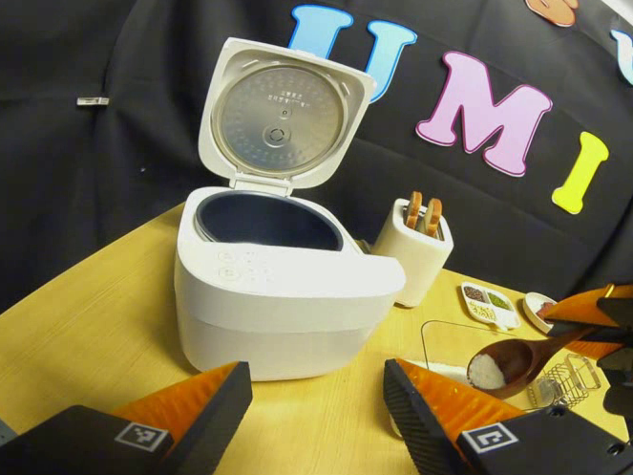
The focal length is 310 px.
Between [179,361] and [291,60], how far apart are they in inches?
18.67

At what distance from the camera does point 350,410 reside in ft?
1.05

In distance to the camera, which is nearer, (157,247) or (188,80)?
(157,247)

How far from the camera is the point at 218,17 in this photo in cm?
59.8

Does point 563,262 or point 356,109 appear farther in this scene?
point 563,262

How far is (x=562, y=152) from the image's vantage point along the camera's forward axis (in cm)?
65.6

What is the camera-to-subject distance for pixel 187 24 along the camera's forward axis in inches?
23.64

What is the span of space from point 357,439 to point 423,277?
0.34 m

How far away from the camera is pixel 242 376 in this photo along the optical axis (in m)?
0.14

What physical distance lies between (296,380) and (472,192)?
0.70 m

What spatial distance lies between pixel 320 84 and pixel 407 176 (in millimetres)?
441

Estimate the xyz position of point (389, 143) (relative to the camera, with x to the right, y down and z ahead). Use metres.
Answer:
(0.187, -0.272, 0.736)

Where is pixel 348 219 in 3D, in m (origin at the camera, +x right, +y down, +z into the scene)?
(0.086, -0.056, 0.825)

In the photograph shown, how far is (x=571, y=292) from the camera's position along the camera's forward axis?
84.9 centimetres

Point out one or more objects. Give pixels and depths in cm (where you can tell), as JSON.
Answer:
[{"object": "basket", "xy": [569, 379]}, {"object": "clear rice container", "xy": [440, 336]}, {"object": "wooden spoon", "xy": [514, 360]}, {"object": "white rice cooker", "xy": [274, 298], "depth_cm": 24.2}]

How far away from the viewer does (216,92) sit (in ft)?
1.20

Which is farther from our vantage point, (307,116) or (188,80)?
(188,80)

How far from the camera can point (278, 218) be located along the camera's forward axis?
0.49 meters
